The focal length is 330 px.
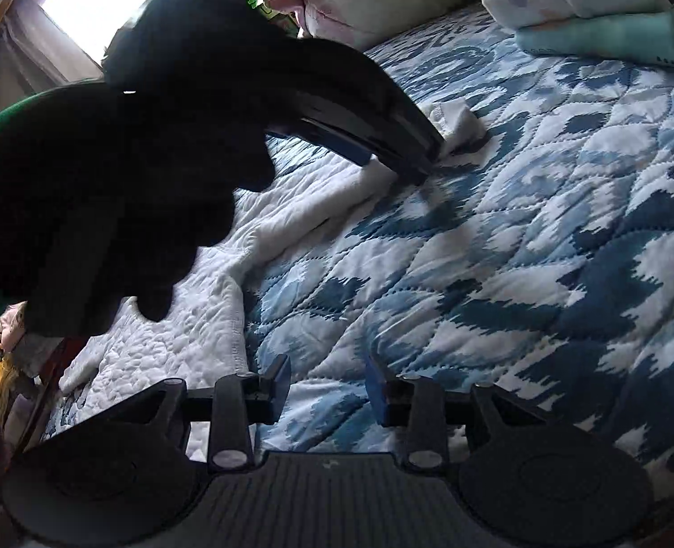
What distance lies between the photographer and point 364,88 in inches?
3.81

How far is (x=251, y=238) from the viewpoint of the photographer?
27.3 cm

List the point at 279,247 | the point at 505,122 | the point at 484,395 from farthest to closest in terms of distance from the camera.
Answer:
the point at 279,247 > the point at 505,122 > the point at 484,395

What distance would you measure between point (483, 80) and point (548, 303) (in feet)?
0.89

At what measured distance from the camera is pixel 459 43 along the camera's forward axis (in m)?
0.40

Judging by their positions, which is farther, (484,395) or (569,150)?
(569,150)

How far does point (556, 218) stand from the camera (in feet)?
0.45

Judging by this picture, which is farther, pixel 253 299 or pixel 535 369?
pixel 253 299

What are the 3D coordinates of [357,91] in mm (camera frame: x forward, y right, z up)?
(96, 7, 59)

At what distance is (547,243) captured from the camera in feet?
0.43

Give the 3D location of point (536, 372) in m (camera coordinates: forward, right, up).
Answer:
(0.104, 0.074, -0.036)

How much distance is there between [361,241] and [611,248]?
0.485 ft

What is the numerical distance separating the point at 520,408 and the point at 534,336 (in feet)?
0.18

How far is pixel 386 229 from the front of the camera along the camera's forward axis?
0.21 metres

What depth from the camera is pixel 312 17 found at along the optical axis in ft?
2.48

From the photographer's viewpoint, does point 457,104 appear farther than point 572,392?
Yes

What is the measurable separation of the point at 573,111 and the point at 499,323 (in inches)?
6.82

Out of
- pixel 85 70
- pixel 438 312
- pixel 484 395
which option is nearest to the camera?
pixel 484 395

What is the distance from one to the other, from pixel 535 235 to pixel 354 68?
112 mm

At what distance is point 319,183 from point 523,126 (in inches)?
7.08

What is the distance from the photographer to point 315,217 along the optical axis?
0.25 m

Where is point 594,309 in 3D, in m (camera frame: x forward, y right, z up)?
(0.101, 0.101, -0.013)

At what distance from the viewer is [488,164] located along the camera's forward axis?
190 mm
